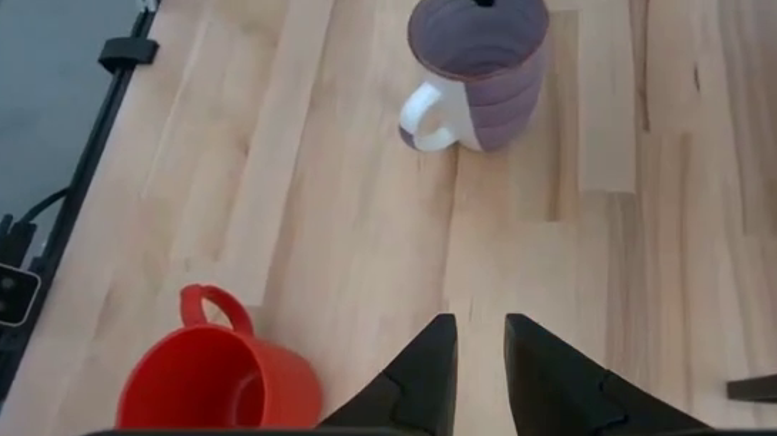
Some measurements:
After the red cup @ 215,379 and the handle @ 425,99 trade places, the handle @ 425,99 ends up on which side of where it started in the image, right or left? left
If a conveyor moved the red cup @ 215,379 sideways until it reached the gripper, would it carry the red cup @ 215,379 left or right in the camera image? right
